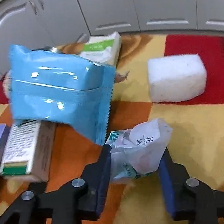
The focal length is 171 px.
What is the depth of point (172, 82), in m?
0.16
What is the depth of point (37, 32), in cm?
84.8
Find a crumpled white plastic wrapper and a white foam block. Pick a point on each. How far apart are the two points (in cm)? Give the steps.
Crumpled white plastic wrapper: pixel (141, 149), depth ≈ 10.7 cm
White foam block: pixel (177, 77), depth ≈ 15.5 cm
Offset in the image plane ≈ 6.6 cm
Depth offset = 15.5 − 10.7 = 4.8 cm
Total distance = √(offset in the image plane² + depth offset²) = √(6.6² + 4.8²) = 8.2 cm
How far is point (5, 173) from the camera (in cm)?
12.6
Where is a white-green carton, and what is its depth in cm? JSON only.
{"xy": [102, 48], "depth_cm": 23.5}
